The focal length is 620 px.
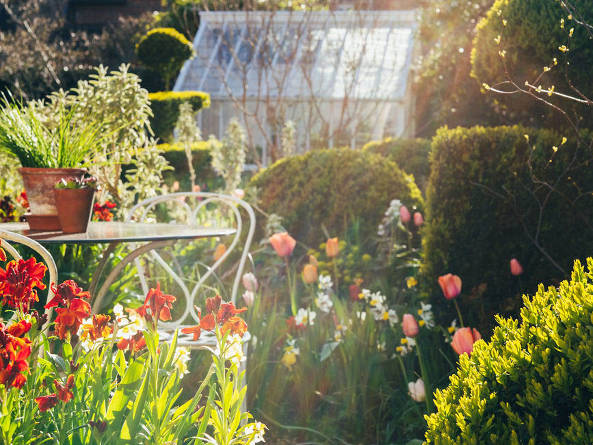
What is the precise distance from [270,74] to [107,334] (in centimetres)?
1365

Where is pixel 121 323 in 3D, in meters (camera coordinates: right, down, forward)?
(-0.51, 0.29, 1.79)

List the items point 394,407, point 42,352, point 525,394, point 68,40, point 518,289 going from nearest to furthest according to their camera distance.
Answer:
point 525,394, point 42,352, point 394,407, point 518,289, point 68,40

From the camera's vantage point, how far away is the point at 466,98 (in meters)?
8.37

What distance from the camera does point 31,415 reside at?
62.3 inches

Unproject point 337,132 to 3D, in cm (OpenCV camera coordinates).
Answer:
(55, -121, 834)

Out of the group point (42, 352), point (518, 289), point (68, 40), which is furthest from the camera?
point (68, 40)

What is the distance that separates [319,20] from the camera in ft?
30.7

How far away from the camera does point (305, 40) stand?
11.4m

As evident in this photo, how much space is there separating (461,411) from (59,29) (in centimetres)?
2530

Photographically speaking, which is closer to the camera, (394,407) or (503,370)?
(503,370)

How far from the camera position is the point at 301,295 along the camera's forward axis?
15.2ft

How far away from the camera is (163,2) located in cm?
1936

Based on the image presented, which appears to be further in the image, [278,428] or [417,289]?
[417,289]

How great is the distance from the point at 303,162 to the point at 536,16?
7.67 ft

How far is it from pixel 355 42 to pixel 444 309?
448 inches

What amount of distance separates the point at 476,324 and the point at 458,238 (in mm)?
514

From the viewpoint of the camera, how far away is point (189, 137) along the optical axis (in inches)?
246

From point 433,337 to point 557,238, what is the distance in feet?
2.92

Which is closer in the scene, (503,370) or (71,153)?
(503,370)

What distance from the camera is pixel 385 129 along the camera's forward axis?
1337 centimetres

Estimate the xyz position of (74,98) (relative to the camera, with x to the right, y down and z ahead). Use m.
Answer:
(-1.55, -0.86, 4.34)

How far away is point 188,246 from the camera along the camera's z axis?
5.24 metres
